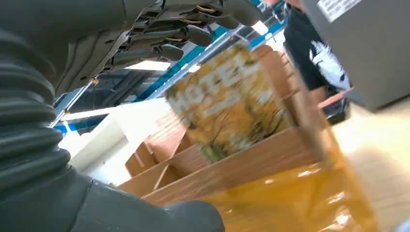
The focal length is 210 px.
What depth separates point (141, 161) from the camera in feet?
0.975

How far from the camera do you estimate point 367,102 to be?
280mm

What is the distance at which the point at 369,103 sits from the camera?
280 millimetres
